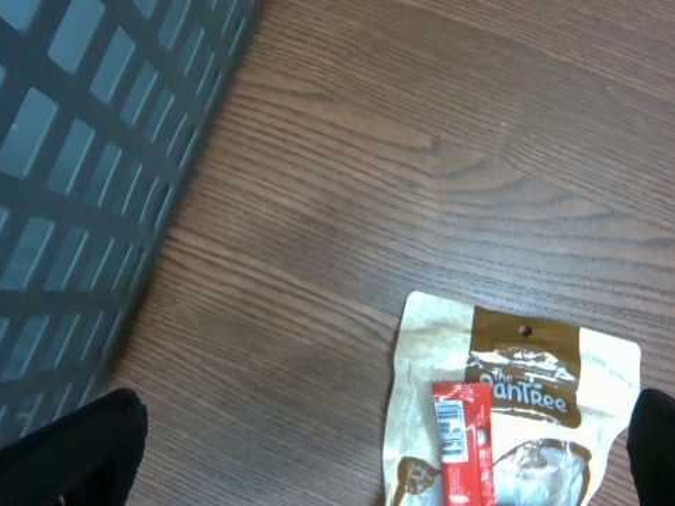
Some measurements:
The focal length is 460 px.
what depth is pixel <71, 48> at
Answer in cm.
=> 15.6 centimetres
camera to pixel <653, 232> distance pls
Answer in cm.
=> 28.8 centimetres
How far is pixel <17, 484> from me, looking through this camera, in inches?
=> 2.6 inches
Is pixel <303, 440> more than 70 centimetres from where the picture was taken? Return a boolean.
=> false
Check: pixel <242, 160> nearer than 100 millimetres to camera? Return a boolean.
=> false
